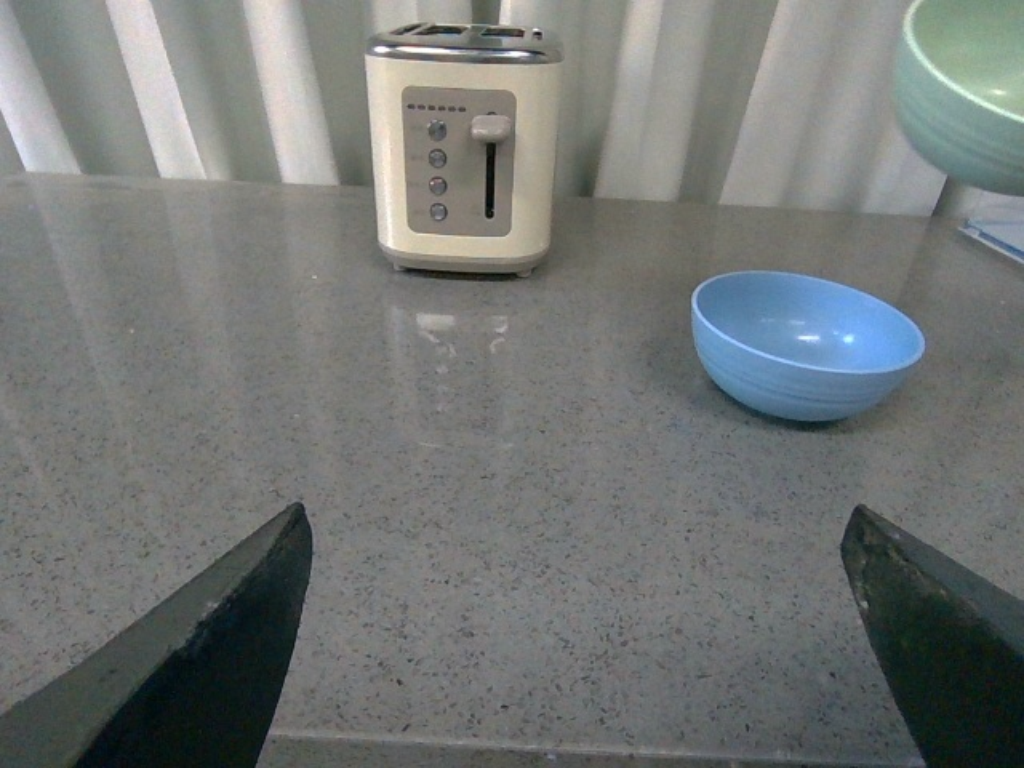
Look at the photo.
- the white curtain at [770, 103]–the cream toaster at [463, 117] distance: 43.7 centimetres.
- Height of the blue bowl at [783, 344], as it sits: 5.9 centimetres.
